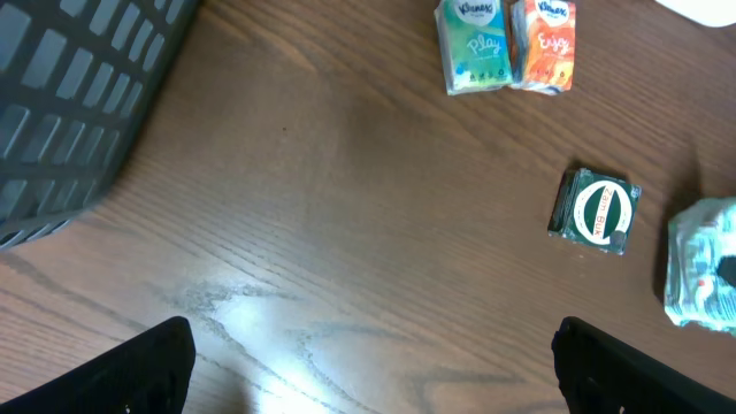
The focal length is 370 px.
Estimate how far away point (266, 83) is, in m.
0.312
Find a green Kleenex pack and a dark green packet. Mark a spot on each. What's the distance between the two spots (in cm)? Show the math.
Green Kleenex pack: at (472, 22), depth ≈ 29.9 cm
Dark green packet: at (591, 220), depth ≈ 32.4 cm
Difference across the image ≈ 19.5 cm
Depth difference = 32.4 - 29.9 = 2.5 cm
Straight-line distance = sqrt(difference across the image^2 + depth difference^2) = sqrt(19.5^2 + 2.5^2) = 19.7 cm
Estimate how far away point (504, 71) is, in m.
0.303
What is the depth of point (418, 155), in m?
0.329
